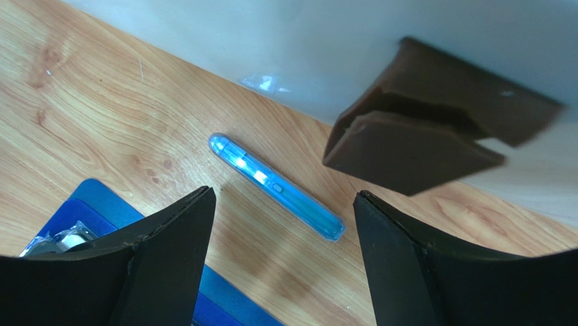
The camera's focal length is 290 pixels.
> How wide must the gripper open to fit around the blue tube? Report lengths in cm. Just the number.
1.2
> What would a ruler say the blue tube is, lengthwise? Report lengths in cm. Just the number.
9.0
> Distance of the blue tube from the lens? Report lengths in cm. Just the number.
15.4
